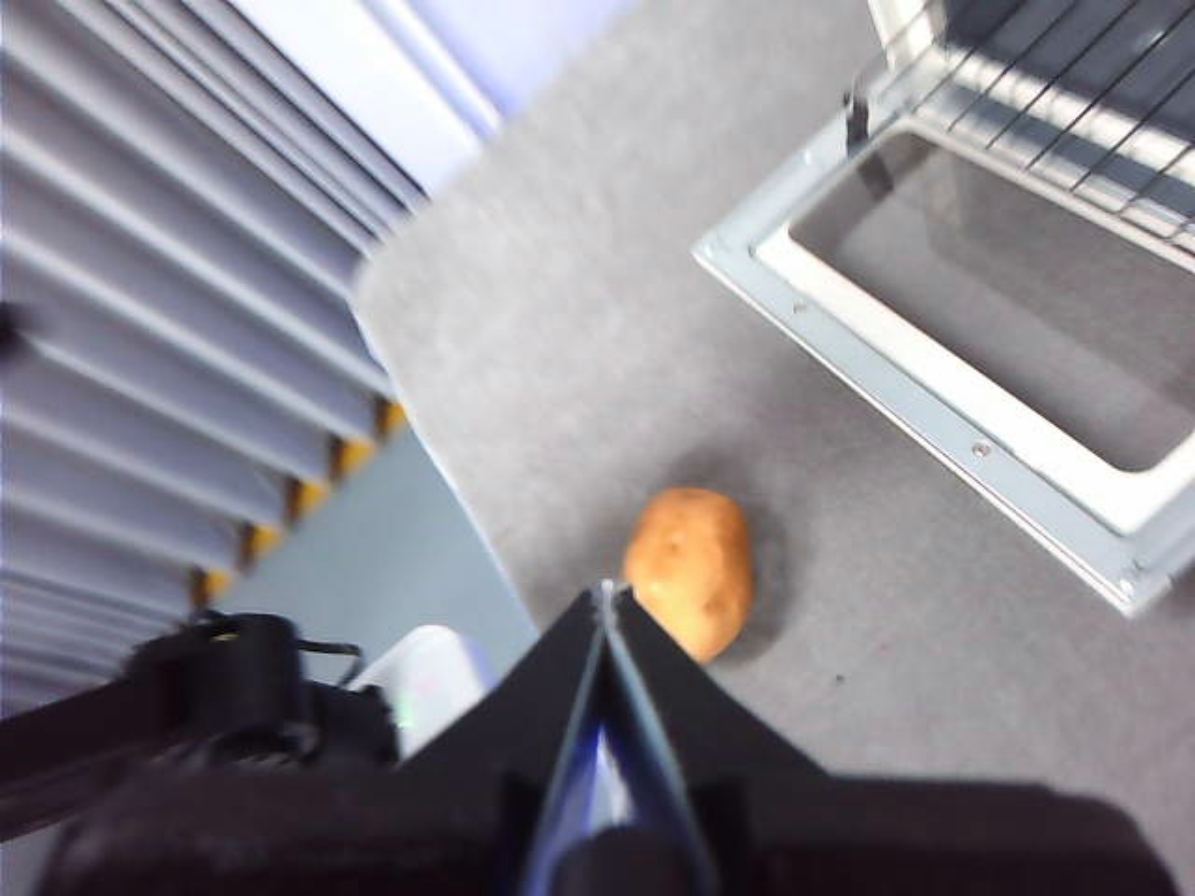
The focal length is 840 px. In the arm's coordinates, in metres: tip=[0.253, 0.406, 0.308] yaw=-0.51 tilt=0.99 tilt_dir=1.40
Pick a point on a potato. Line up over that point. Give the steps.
Potato: at (686, 564)
Going straight down, the gripper lands at: (911, 823)
Offset right in the image ≈ -0.074 m
Offset up in the image ≈ 0.108 m
Image right, in the arm's axes = (cos(yaw), sin(yaw)) = (cos(-0.51), sin(-0.51)) = (0.873, -0.488)
Image up, in the arm's axes = (-sin(yaw), cos(yaw)) = (0.488, 0.873)
Move = offset right × image right + offset up × image up = -0.074 × (0.873, -0.488) + 0.108 × (0.488, 0.873) = (-0.012, 0.130) m
Goal = tip + move = (0.253, 0.406) + (-0.012, 0.130) = (0.241, 0.536) m
Length of the move = √((-0.012)² + 0.130²) = 0.131 m
Lined up before moving (within 0.02 m)? 0.131 ≥ 0.02, so no
